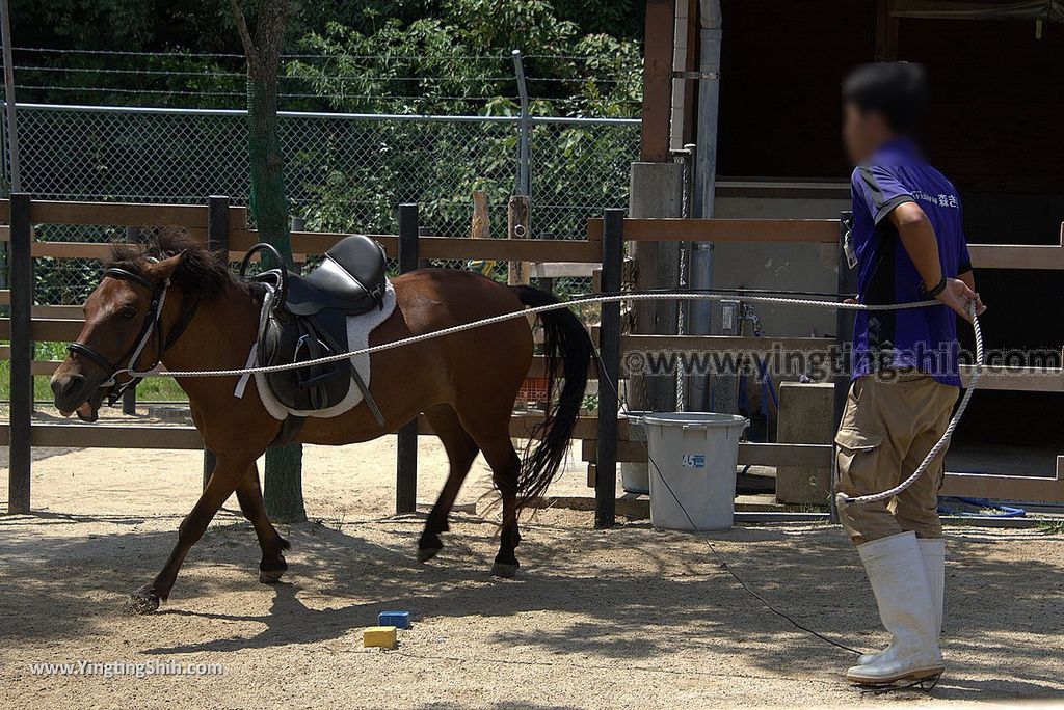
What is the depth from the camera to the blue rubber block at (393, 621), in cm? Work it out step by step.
Opposite edges: (376, 619), (410, 621)
True span parallel to the image plane ≈ 13.5 cm
Apparent span = sqrt((410 - 376)^2 + (621 - 619)^2) = 34 px
Focal length ≈ 2370 px
Depth = focal length * true span / apparent span = 2370 * 13.5 / 34 = 941.0 cm
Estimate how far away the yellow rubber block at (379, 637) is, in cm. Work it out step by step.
Opposite edges: (362, 638), (397, 638)
True span parallel to the image plane ≈ 12.9 cm
Apparent span = 397 - 362 = 35 px
Depth = focal length * true span / apparent span = 2370 * 12.9 / 35 = 873.5 cm
